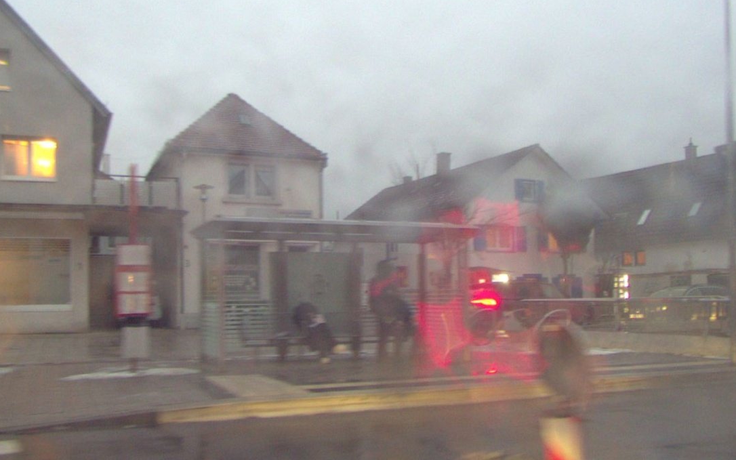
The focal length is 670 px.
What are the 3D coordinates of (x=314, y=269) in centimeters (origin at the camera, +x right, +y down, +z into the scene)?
(-103, 73, 1262)

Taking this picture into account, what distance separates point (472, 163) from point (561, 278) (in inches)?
287

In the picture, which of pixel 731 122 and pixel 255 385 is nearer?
pixel 255 385

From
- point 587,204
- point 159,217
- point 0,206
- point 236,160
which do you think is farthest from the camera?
point 587,204

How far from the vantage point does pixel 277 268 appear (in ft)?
40.1

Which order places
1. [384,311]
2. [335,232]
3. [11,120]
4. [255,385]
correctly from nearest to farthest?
1. [255,385]
2. [384,311]
3. [335,232]
4. [11,120]

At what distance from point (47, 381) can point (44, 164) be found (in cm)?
1498

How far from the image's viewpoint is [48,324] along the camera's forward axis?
68.5 feet

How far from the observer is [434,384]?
28.0ft

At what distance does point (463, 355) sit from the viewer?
1202cm

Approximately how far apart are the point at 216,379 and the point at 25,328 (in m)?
15.0

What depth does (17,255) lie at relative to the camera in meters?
20.7

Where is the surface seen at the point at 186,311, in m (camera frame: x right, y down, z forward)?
(-6.56, 2.79, 23.36)

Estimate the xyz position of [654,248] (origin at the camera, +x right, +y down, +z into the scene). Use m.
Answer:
(17.44, 1.21, 43.28)

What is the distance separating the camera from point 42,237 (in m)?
21.1

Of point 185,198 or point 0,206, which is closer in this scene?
point 0,206

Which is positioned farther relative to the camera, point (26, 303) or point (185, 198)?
point (185, 198)

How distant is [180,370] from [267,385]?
213cm

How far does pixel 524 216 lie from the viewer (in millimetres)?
32855

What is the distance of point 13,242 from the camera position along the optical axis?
815 inches

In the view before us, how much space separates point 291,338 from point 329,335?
727mm

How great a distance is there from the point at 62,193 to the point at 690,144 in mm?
39329

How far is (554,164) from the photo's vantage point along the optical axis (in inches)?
1325
